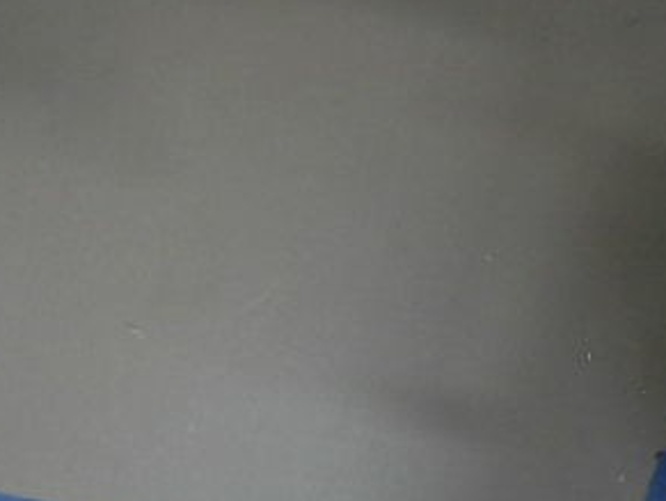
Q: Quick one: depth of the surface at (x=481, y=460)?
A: That's 0.272 meters.
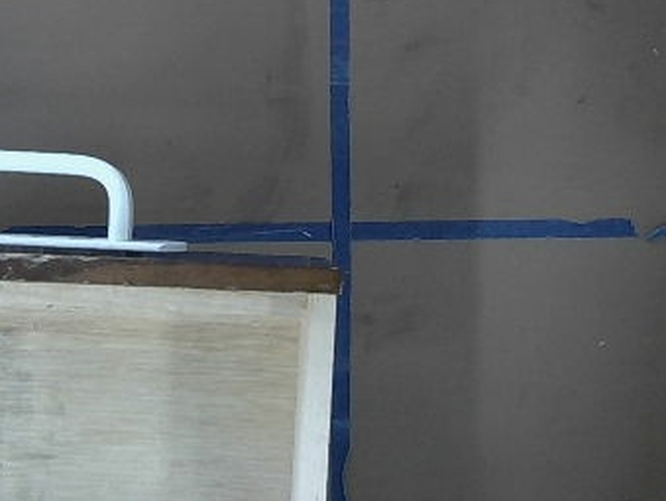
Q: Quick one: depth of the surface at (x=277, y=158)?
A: That's 0.471 meters.
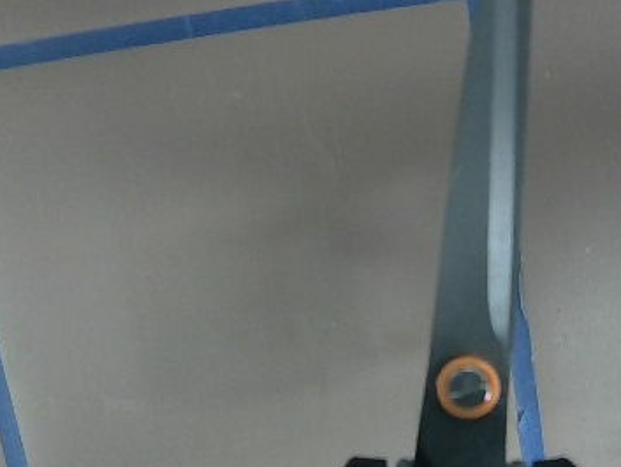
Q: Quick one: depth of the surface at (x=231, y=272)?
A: That's 0.367 meters.
